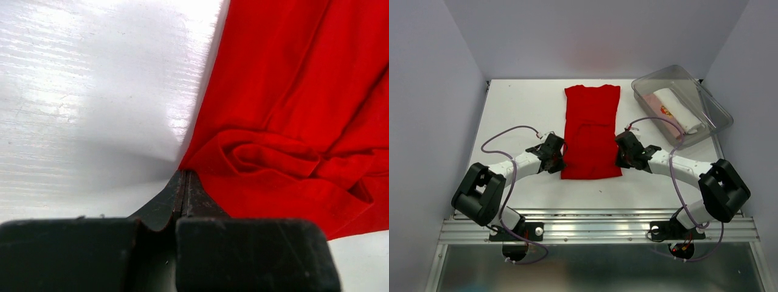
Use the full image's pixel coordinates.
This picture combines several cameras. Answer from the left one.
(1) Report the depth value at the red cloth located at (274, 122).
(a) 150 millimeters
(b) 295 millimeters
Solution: (a) 150 millimeters
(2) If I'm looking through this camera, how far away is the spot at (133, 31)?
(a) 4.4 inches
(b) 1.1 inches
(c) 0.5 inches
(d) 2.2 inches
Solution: (a) 4.4 inches
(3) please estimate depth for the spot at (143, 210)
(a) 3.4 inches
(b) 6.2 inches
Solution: (a) 3.4 inches
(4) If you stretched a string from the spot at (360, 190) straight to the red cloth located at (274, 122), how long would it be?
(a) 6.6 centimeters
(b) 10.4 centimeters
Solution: (b) 10.4 centimeters
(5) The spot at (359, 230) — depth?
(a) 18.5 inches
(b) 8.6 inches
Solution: (b) 8.6 inches
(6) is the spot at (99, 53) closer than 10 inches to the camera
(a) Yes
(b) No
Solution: (a) Yes
